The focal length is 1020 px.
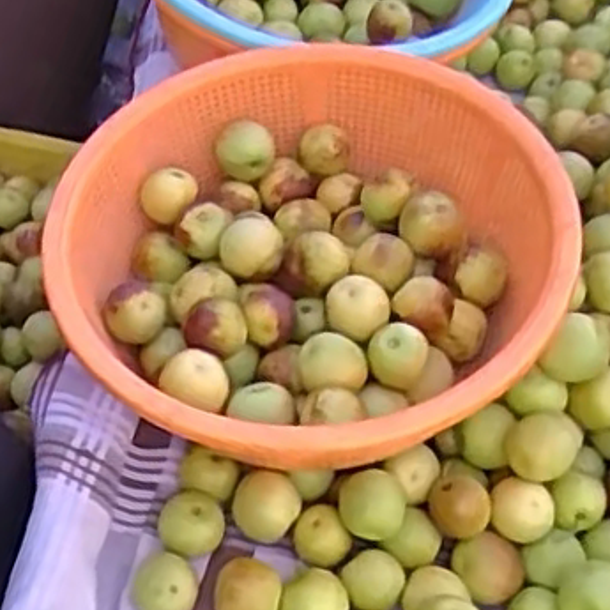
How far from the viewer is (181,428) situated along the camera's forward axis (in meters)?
0.47

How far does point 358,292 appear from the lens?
21.23 inches

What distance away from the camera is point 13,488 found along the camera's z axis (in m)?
0.53

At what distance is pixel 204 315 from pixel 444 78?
7.81 inches

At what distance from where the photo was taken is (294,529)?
52.3cm

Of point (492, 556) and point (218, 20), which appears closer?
point (492, 556)

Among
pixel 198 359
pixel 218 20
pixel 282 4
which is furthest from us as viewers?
pixel 282 4

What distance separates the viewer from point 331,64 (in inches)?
24.40

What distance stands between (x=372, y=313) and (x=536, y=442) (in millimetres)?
103

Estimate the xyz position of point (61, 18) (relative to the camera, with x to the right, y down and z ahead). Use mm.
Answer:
(-215, -252, 875)

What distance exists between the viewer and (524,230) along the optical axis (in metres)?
0.63

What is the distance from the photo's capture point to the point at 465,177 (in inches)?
25.05

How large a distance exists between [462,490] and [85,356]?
0.653 ft

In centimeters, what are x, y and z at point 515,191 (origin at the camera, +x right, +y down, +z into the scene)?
(12.5, -6.8, 61.3)

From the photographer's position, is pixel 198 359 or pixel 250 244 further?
pixel 250 244

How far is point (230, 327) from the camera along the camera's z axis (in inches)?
20.39

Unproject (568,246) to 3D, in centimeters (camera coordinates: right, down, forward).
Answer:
(12.8, -2.9, 50.4)

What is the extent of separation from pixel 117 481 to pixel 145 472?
0.02 m

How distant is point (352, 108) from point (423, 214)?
5.04 inches

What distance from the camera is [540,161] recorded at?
53.2 centimetres

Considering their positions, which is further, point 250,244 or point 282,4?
point 282,4

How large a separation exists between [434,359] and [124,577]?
191mm

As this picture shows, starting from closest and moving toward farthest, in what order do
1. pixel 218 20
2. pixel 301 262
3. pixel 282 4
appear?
pixel 301 262
pixel 218 20
pixel 282 4
